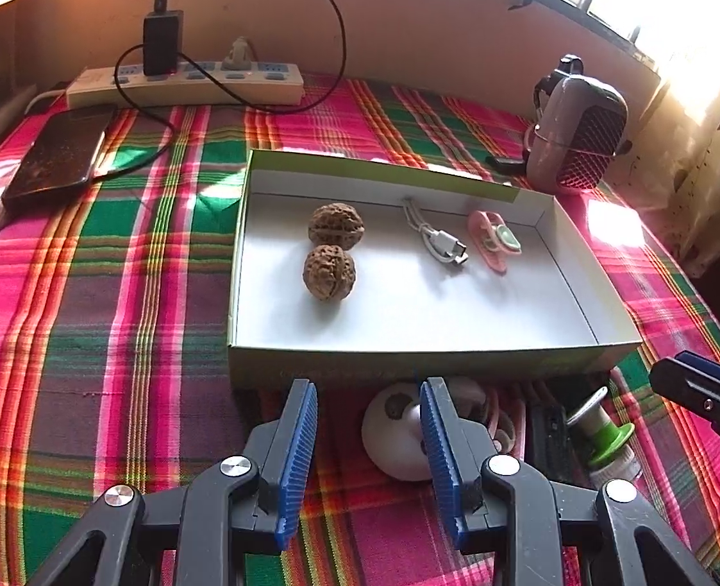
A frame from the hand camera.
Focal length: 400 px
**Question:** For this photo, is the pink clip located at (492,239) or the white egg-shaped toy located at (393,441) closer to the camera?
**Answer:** The white egg-shaped toy.

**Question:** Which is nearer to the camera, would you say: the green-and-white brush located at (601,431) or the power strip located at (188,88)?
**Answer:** The green-and-white brush.

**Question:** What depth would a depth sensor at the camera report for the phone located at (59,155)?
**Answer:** Around 22.8 cm.

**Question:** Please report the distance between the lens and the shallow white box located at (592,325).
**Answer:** Around 25.0 cm.

